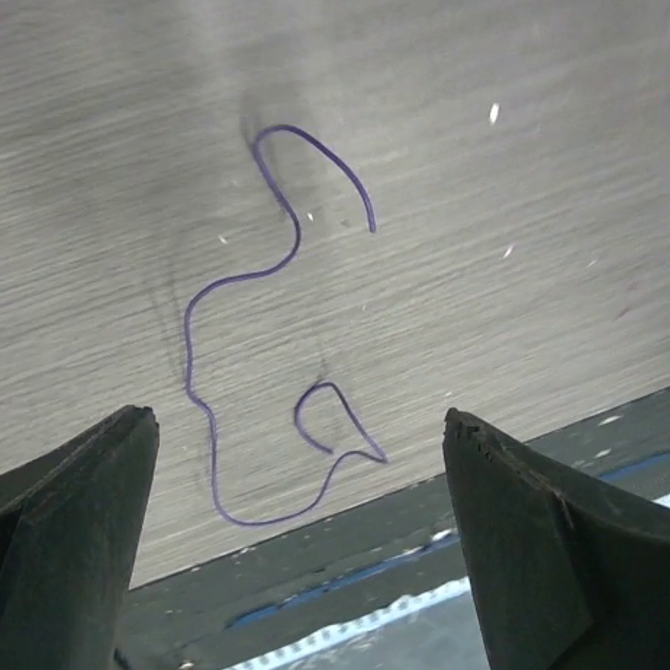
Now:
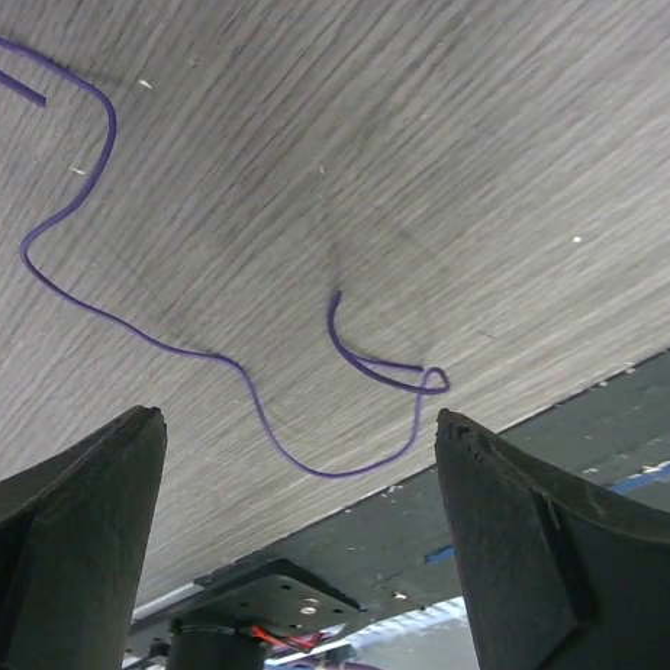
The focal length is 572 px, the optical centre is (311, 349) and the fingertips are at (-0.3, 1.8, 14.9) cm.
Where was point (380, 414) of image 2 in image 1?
[282, 481]
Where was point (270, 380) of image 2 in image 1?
[226, 436]
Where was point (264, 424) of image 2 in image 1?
[203, 469]
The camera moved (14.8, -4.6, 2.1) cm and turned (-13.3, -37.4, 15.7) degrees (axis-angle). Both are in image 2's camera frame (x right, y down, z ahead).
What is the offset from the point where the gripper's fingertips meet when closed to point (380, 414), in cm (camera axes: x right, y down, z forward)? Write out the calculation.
Same point in image 1: (282, 481)
Lens distortion: small
With the camera's turn undone = (282, 481) rotated by (13.3, 37.4, -15.7) degrees = (723, 300)
Disparity in x = 723 - 380 = 343 px
Pixels from centre = 723 - 311 = 412 px
Depth = (focal length × move right - pixels from centre × move ahead) / disparity = (572 × 14.8 - 412 × 2.1) / 343 = (8465.6 - 865.2) / 343 = 7600.4 / 343 = 22.2 cm
Right of the camera = (x - centre x) × depth / focal length = (380 - 311) × 22.2 / 572 = 2.7 cm
Down from the camera = (y - centre y) × depth / focal length = (414 - 349) × 22.2 / 572 = 2.5 cm
From the fingertips = (right, down, depth) - fingertips = (2.7, 2.5, 22.2) - (-0.3, 1.8, 14.9) = (3.0, 0.7, 7.3) cm
Between the fingers? no
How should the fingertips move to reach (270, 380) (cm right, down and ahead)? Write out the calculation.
Same point in image 1: (226, 436)
Lens distortion: small
With the camera's turn undone = (226, 436) rotated by (13.3, 37.4, -15.7) degrees = (635, 266)
Disparity in x = 635 - 270 = 365 px
Pixels from centre = 635 - 311 = 324 px
Depth = (focal length × move right - pixels from centre × move ahead) / disparity = (572 × 14.8 - 324 × 2.1) / 365 = (8465.6 - 680.4) / 365 = 7785.2 / 365 = 21.3 cm
Right of the camera = (x - centre x) × depth / focal length = (270 - 311) × 21.3 / 572 = -1.5 cm
Down from the camera = (y - centre y) × depth / focal length = (380 - 349) × 21.3 / 572 = 1.2 cm
From the fingertips = (right, down, depth) - fingertips = (-1.5, 1.2, 21.3) - (-0.3, 1.8, 14.9) = (-1.2, -0.6, 6.4) cm
Between the fingers? no
